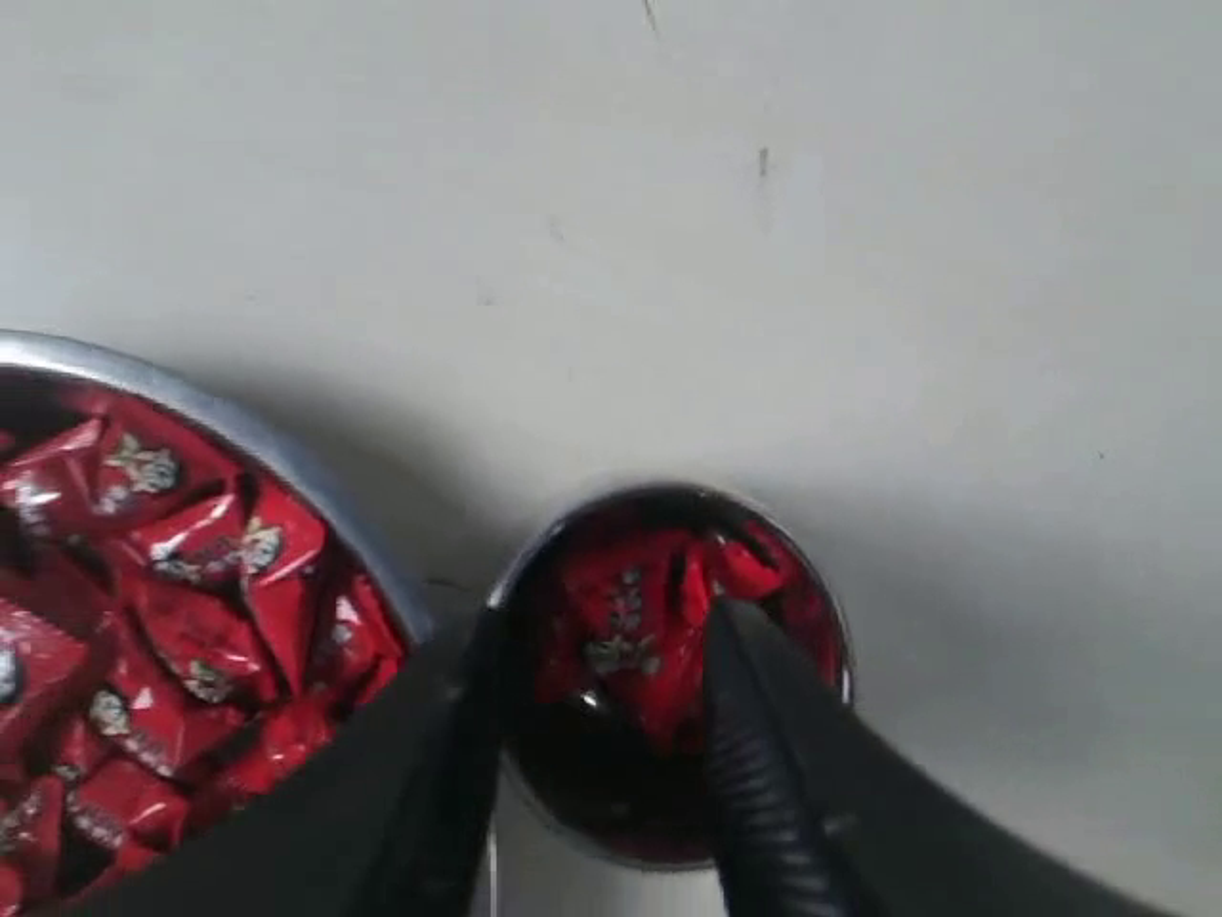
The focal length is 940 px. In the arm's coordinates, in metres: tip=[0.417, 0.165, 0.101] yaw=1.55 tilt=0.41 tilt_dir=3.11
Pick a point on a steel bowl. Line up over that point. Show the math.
Steel bowl: pixel (44, 354)
Where the gripper would land: (597, 597)
Offset right in the picture ≈ -0.118 m
Offset up in the picture ≈ 0.048 m
Picture right, in the arm's axes = (cos(yaw), sin(yaw)) = (cos(1.55), sin(1.55)) = (0.021, 1.000)
Picture up, in the arm's axes = (-sin(yaw), cos(yaw)) = (-1.000, 0.021)
Move = offset right × picture right + offset up × picture up = -0.118 × (0.021, 1.000) + 0.048 × (-1.000, 0.021) = (-0.050, -0.117) m
Target = tip + move = (0.417, 0.165) + (-0.050, -0.117) = (0.367, 0.048) m
Length of the move = √((-0.050)² + (-0.117)²) = 0.127 m
Lined up before the move (within 0.02 m)? 0.127 ≥ 0.02, so no
